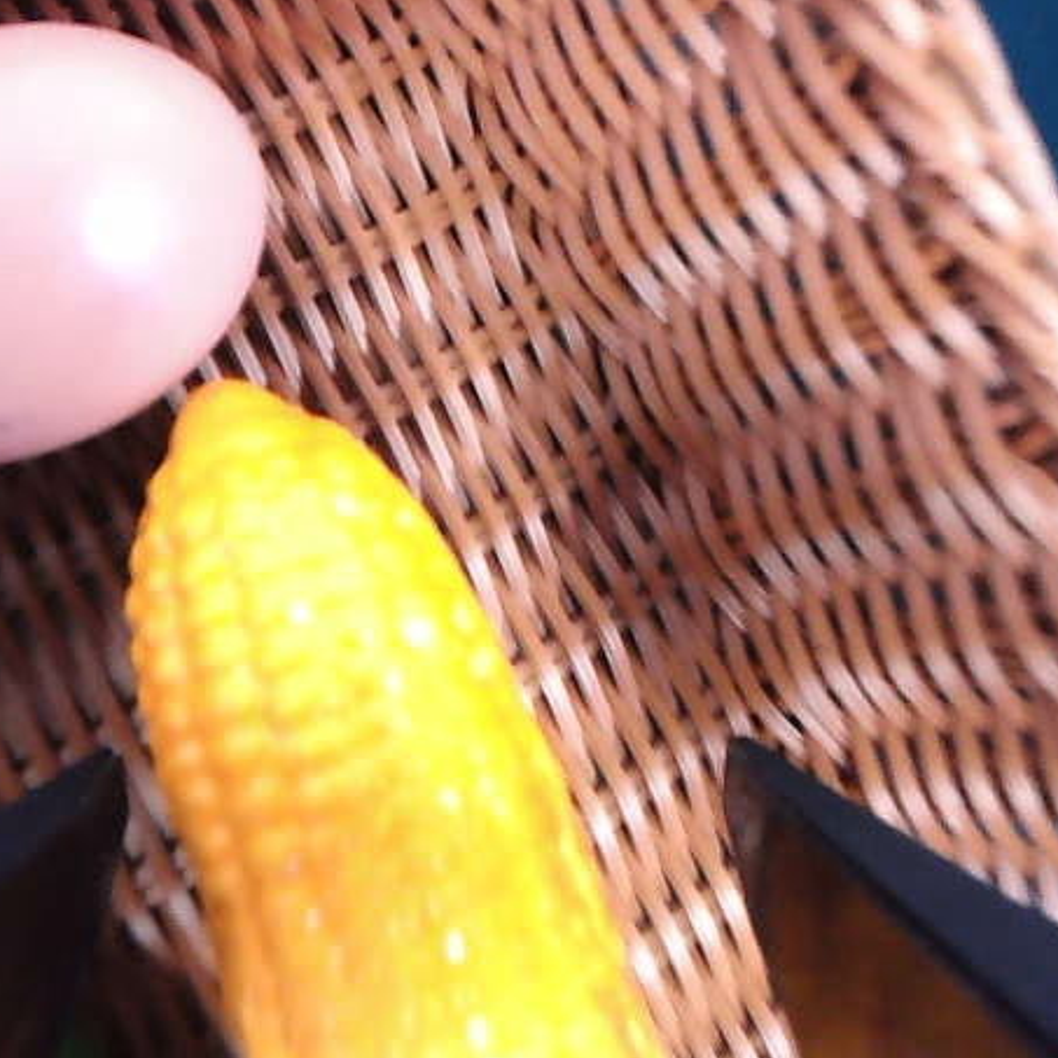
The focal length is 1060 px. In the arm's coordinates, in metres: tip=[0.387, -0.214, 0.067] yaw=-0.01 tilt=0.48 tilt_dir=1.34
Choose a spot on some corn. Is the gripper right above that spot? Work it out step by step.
Corn: pixel (367, 753)
Spot straight below the gripper: (437, 772)
Gap right in the picture ~ -0.009 m
Gap up in the picture ~ 0.004 m
Picture right, in the arm's axes = (cos(yaw), sin(yaw)) = (cos(-0.01), sin(-0.01)) = (1.000, -0.010)
Picture up, in the arm's axes = (-sin(yaw), cos(yaw)) = (0.010, 1.000)
Move = gap right * picture right + gap up * picture up = -0.009 * (1.000, -0.010) + 0.004 * (0.010, 1.000) = (-0.009, 0.004) m
Target = tip + move = (0.387, -0.214) + (-0.009, 0.004) = (0.378, -0.210) m
Length of the move = sqrt((-0.009)**2 + 0.004**2) = 0.010 m
Lined up (within 0.02 m)? 0.010 < 0.02, so yes
